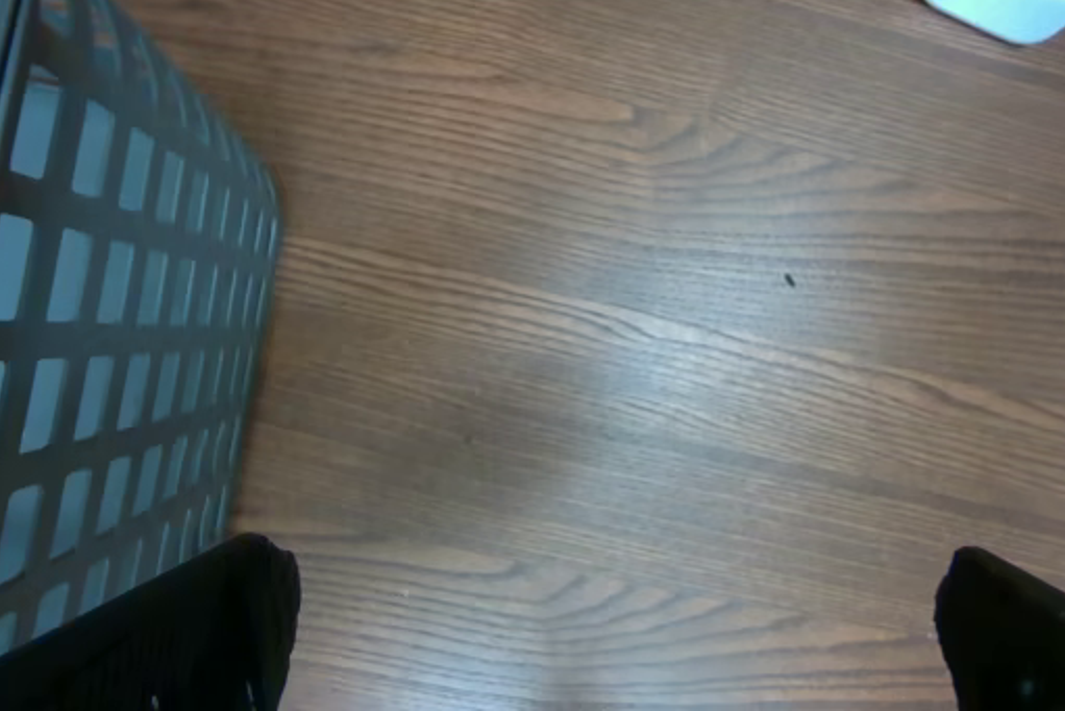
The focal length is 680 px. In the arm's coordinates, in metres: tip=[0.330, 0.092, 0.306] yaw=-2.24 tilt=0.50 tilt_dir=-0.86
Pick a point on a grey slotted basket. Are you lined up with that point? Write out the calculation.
Grey slotted basket: at (115, 228)
Going straight down, the gripper lands at: (555, 411)
Offset right in the image: about -0.143 m
Offset up in the image: about 0.072 m
Image right, in the arm's axes = (cos(yaw), sin(yaw)) = (cos(-2.24), sin(-2.24)) = (-0.620, -0.784)
Image up, in the arm's axes = (-sin(yaw), cos(yaw)) = (0.784, -0.620)
Move = offset right * image right + offset up * image up = -0.143 * (-0.620, -0.784) + 0.072 * (0.784, -0.620) = (0.145, 0.067) m
Target = tip + move = (0.330, 0.092) + (0.145, 0.067) = (0.475, 0.159) m
Distance to move = sqrt(0.145^2 + 0.067^2) = 0.160 m
Lined up (within 0.02 m)? 0.160 >= 0.02, so no
